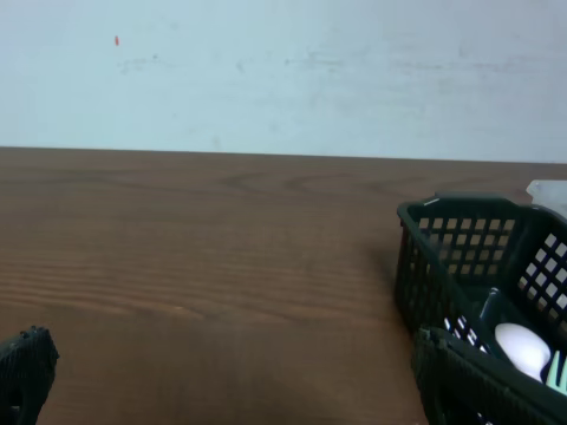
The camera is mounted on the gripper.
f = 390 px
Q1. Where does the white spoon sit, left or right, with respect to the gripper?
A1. right

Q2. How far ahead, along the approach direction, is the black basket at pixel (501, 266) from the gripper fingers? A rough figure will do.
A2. 21 centimeters

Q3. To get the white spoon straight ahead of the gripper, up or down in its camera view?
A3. down

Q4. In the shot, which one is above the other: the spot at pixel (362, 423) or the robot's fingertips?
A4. the robot's fingertips

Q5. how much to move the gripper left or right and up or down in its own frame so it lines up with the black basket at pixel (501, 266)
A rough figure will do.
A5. 24 centimeters to the right, 12 centimeters down

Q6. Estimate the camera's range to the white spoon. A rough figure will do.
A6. 27 centimeters

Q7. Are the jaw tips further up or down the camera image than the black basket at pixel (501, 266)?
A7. down

